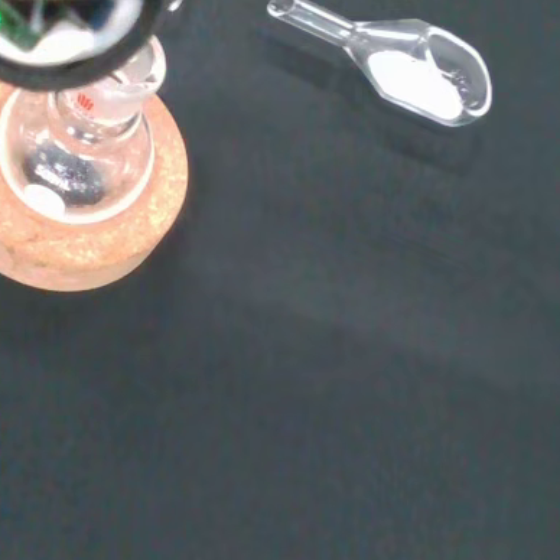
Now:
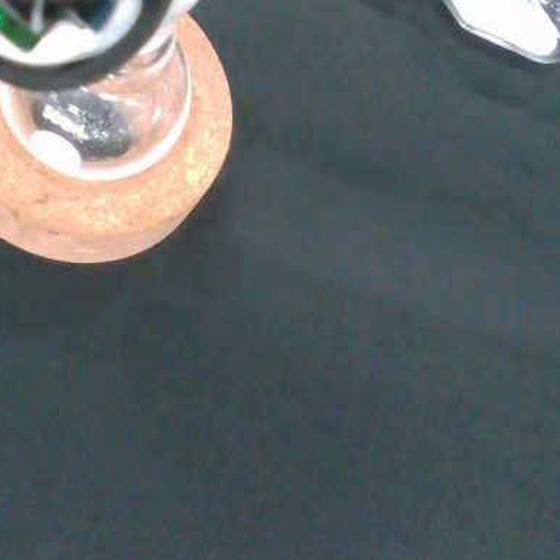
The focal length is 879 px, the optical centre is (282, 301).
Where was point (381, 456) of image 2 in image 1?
[315, 453]
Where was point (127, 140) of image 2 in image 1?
[102, 191]
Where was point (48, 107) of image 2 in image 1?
[39, 166]
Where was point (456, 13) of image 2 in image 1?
[377, 85]
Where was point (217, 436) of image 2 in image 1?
[176, 435]
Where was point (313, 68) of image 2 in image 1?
[257, 131]
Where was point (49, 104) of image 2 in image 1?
[40, 163]
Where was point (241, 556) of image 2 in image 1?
[196, 535]
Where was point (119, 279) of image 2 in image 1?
[94, 305]
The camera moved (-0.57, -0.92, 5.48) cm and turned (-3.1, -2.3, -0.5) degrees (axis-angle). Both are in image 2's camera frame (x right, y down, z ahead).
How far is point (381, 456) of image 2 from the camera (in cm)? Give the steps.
In image 1: (315, 453)
Lens distortion: small
Without the rotation = (315, 453) rotated by (3.1, 2.3, 0.5) degrees = (349, 405)
Parallax in y = 405 − 456 = -51 px
Pixels from centre = 405 − 301 = 104 px
Depth = (focal length × move down − pixels from centre × move ahead) / parallax = (879 × (-0.92) − 104 × 5.48) / (-51) = (-808.68 − 569.92) / (-51) = -1378.6 / (-51) = 27.0 cm
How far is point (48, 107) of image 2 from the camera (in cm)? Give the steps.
In image 1: (39, 166)
Lens distortion: small
Without the rotation = (39, 166) rotated by (3.1, 2.3, 0.5) degrees = (76, 117)
Parallax in x = 76 − 48 = 28 px
Pixels from centre = 76 − 282 = -206 px
Depth = (focal length × move right − pixels from centre × move ahead) / parallax = (879 × (-0.57) − (-206) × 5.48) / 28 = (-501.03 − (-1128.88)) / 28 = 627.85 / 28 = 22.4 cm
